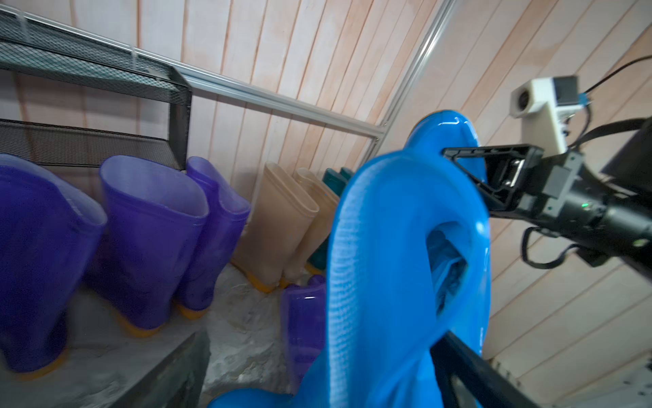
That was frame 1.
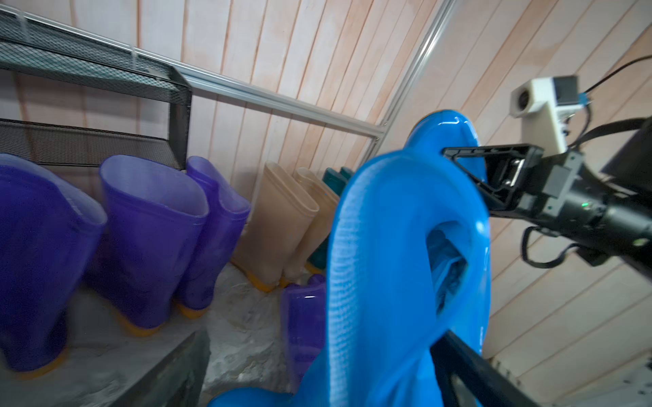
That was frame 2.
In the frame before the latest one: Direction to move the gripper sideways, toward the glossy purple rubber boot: left.
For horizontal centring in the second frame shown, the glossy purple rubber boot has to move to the right.
